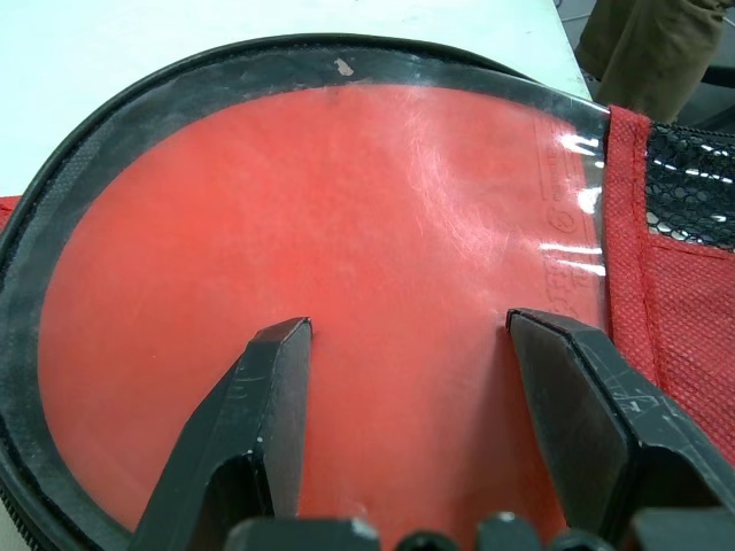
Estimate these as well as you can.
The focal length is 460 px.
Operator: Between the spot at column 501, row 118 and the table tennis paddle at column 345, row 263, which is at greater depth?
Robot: The spot at column 501, row 118.
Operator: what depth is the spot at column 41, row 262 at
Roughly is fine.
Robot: 115 mm.
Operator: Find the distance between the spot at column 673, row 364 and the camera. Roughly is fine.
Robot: 104 mm.
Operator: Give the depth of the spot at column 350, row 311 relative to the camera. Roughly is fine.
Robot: 115 mm.
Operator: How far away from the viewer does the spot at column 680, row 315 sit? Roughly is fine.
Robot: 111 mm.
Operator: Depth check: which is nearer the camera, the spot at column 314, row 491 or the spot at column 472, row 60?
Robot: The spot at column 314, row 491.
